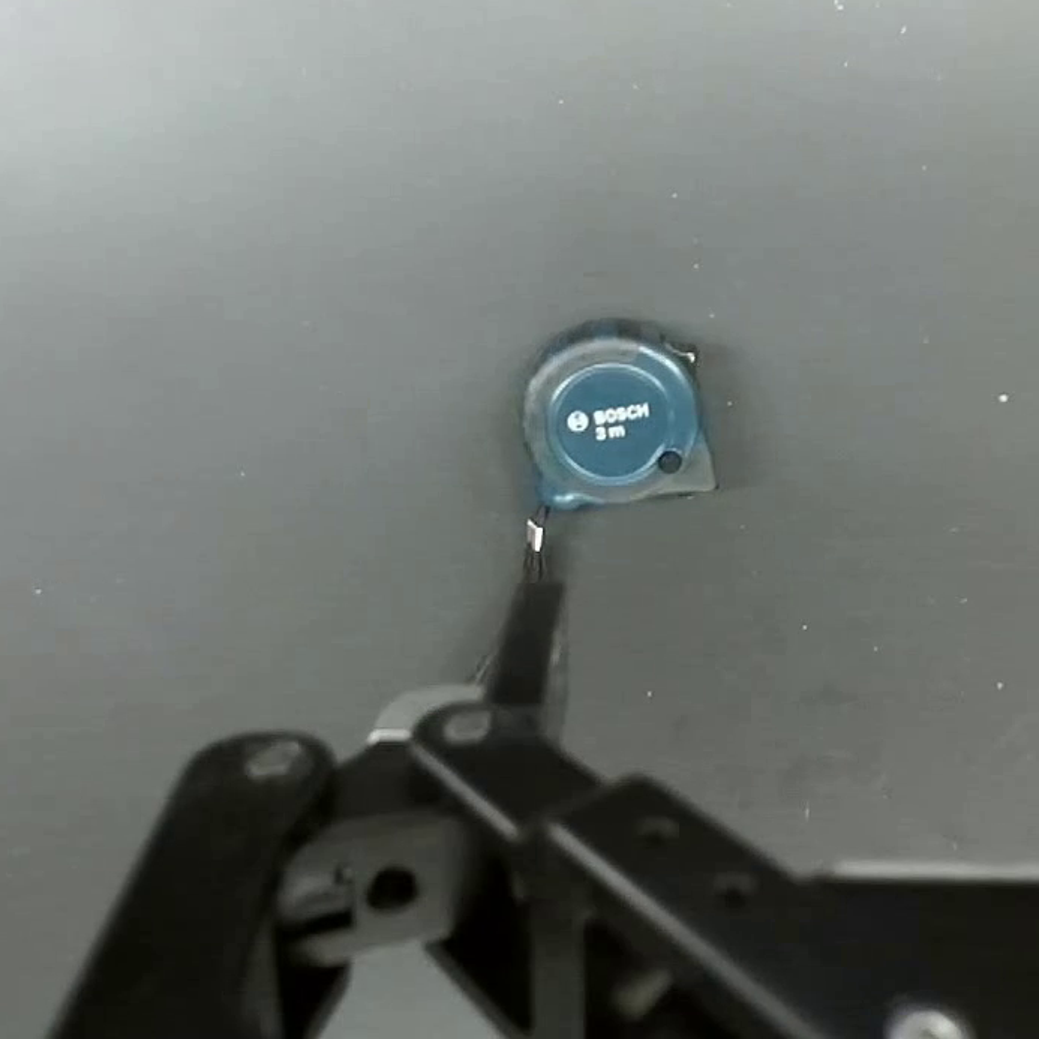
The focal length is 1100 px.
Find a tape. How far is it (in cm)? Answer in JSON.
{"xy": [613, 416], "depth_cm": 36.2}
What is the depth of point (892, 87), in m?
0.36
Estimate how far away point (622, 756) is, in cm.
43.7
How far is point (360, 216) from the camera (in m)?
0.37
